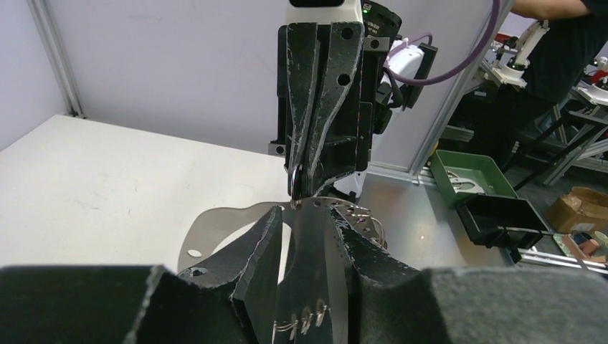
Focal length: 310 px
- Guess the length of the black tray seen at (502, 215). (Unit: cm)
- ~18.8cm
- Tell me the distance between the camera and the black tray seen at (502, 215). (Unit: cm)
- ~81.3cm
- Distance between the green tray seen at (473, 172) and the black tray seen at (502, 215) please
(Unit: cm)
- ~20.0cm
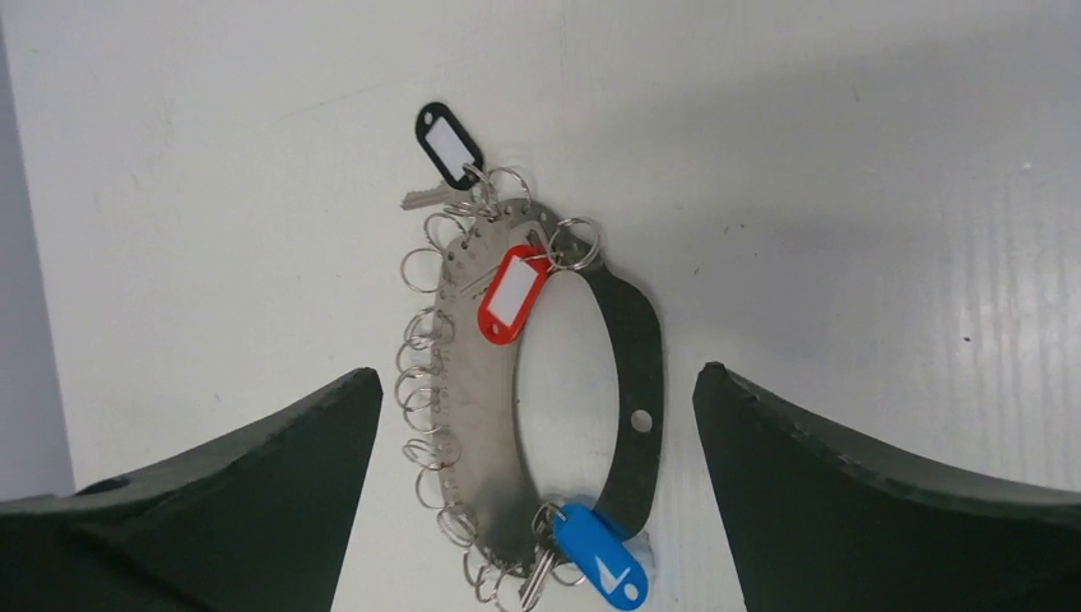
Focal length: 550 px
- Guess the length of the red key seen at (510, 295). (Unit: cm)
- ~4.9cm
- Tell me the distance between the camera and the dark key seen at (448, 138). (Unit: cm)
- ~25.7cm
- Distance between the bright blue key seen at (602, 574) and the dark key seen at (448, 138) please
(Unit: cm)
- ~20.3cm
